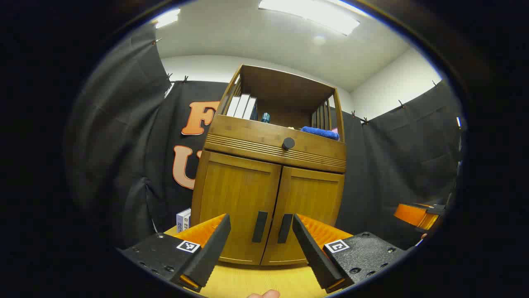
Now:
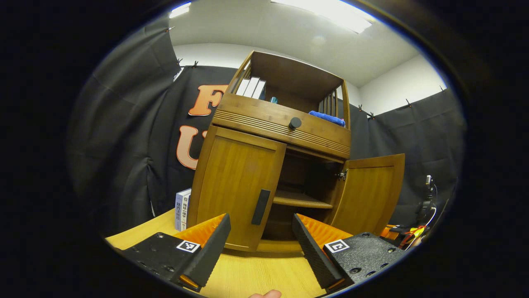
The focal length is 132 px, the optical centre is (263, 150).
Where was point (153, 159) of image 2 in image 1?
[150, 179]
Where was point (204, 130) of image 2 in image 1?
[199, 151]
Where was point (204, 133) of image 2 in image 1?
[198, 153]
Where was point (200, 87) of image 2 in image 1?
[191, 105]
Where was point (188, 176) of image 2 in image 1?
[186, 197]
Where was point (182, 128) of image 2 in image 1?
[176, 148]
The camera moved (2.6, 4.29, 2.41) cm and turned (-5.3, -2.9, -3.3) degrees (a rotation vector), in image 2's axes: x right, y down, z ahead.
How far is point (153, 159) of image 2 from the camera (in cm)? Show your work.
Match in image 1: (150, 179)
Lens distortion: too large to triangulate
Depth ≈ 68.2 cm
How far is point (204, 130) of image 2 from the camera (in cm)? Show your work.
Match in image 1: (199, 151)
Lens distortion: too large to triangulate
Depth ≈ 82.9 cm
